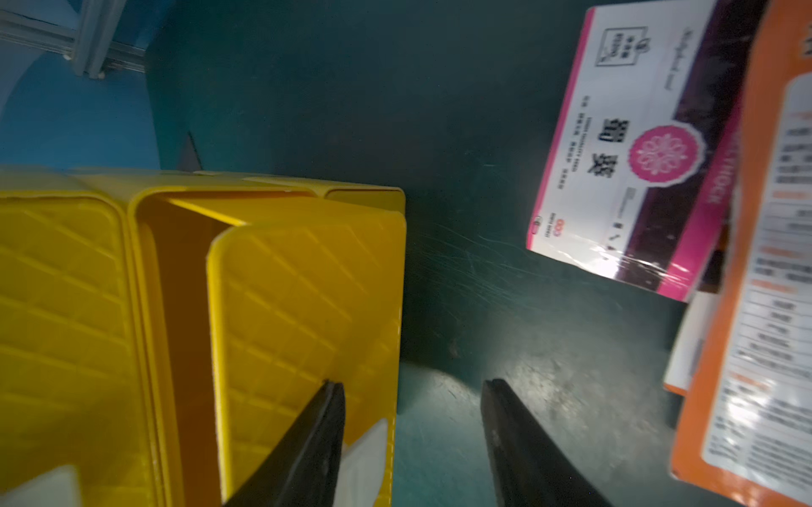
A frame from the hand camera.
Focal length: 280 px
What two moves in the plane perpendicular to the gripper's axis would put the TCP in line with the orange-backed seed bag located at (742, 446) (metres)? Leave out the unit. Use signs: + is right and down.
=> 0.131, 0.033
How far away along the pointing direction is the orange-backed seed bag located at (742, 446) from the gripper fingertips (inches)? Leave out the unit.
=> 0.3
